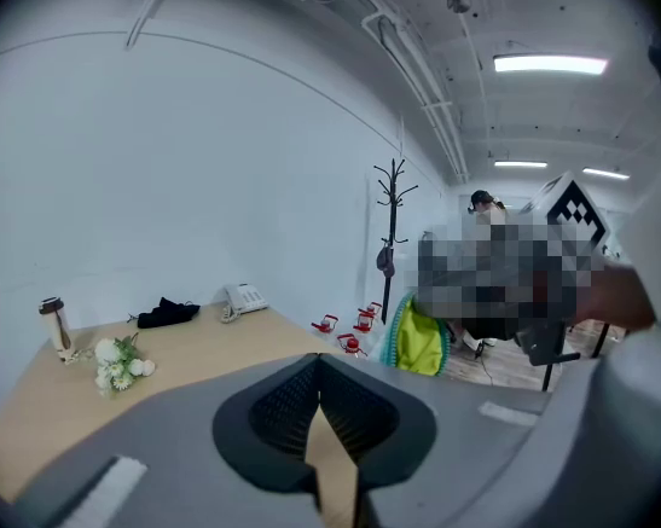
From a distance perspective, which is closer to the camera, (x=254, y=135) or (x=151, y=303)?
(x=151, y=303)

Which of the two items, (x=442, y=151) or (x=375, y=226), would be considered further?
(x=442, y=151)

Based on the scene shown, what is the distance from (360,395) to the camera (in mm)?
69

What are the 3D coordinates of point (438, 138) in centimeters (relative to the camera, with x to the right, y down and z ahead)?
(181.7, -210.1, 247.8)

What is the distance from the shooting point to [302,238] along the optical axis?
1.12 m

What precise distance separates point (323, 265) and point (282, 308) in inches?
16.49

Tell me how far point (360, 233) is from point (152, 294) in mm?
1473

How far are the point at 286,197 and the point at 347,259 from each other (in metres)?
0.70

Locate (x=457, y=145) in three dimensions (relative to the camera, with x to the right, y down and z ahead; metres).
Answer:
(2.296, -2.126, 2.595)

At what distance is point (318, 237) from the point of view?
1.22 meters

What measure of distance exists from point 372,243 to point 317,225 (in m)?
0.73

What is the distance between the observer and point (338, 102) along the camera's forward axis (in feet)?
4.00

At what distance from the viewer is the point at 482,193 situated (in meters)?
1.54

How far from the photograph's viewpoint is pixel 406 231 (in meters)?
2.24

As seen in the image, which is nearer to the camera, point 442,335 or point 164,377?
point 442,335

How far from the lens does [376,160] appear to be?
1664 mm

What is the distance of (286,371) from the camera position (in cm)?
8.2

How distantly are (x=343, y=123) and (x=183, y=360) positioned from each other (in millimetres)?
1766

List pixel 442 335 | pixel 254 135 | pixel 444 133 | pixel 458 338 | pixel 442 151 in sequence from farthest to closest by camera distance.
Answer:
pixel 442 151 → pixel 444 133 → pixel 458 338 → pixel 254 135 → pixel 442 335

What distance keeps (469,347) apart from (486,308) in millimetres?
2214

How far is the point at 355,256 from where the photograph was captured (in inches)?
61.19

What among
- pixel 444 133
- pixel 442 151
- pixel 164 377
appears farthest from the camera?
pixel 442 151

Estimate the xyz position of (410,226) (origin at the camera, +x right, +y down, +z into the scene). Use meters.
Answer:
(1.065, -0.502, 2.315)
